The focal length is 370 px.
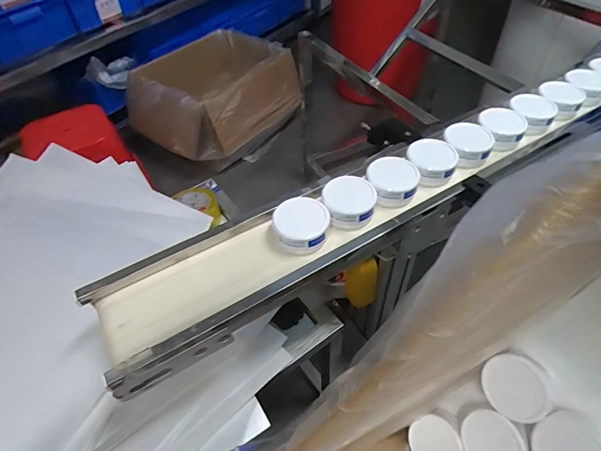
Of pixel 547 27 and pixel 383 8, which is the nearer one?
pixel 547 27

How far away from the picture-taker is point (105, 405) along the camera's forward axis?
1.546 ft

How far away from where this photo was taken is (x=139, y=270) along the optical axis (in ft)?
1.561

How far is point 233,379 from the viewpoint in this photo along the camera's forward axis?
21.91 inches

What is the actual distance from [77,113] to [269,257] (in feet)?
3.779

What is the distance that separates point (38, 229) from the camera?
751mm

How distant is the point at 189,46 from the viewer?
1.645 metres

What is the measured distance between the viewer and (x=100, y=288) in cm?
45.9

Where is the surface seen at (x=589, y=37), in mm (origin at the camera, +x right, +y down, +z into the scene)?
(793, -517, 1021)

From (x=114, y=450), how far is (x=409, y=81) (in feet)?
5.352

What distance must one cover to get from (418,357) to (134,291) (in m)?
0.350

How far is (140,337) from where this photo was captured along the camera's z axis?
0.440 metres

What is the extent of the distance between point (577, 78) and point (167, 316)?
82.8 cm

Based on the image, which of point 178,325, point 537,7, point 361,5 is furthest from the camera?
point 361,5

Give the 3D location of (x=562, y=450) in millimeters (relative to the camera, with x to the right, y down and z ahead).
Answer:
(295, 254, 420)

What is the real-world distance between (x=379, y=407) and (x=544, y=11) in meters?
1.232

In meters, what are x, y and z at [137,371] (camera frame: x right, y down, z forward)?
(-0.172, 0.155, 0.395)

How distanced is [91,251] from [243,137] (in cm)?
86.3

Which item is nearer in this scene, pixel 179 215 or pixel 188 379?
pixel 188 379

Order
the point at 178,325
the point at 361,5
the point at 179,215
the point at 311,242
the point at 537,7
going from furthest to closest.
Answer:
the point at 361,5
the point at 537,7
the point at 179,215
the point at 311,242
the point at 178,325

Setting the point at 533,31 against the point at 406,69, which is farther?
the point at 406,69

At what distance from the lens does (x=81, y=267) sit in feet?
2.386

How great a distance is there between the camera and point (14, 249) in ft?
2.416
